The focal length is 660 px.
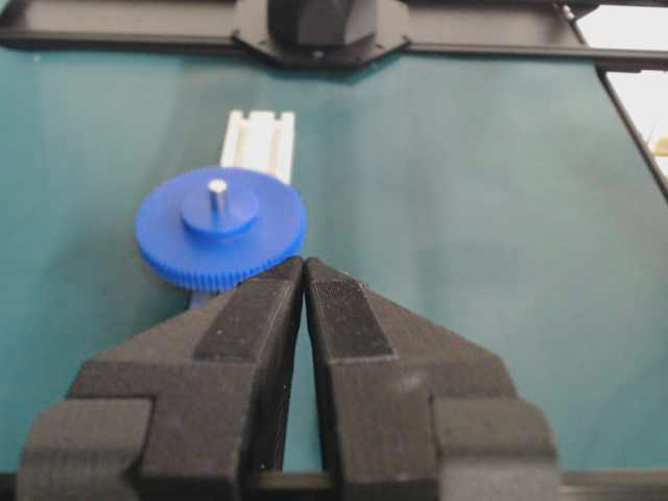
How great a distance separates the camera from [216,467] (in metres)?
0.08

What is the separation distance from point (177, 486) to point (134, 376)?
18 millimetres

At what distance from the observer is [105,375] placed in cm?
9.2

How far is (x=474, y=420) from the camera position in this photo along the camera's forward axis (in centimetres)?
8.4

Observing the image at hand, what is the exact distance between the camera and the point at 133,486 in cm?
7.8

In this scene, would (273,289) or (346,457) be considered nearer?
(346,457)

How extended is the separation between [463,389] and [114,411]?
1.84 inches

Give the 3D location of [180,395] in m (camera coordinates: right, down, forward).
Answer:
(-0.019, 0.020, 0.090)

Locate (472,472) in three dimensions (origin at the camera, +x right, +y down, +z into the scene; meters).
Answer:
(0.018, 0.027, 0.078)

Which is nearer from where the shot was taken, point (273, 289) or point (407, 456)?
point (407, 456)

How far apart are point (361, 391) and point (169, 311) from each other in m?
0.41

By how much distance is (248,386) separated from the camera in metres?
0.10

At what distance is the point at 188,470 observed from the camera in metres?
0.08

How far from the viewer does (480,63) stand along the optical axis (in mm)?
783

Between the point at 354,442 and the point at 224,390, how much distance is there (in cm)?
1.9

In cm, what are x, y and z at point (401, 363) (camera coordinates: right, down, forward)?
(1.1, 1.7, 9.4)

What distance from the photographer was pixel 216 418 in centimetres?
8.8

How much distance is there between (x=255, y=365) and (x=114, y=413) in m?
0.02

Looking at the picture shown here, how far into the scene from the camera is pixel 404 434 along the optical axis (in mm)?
88
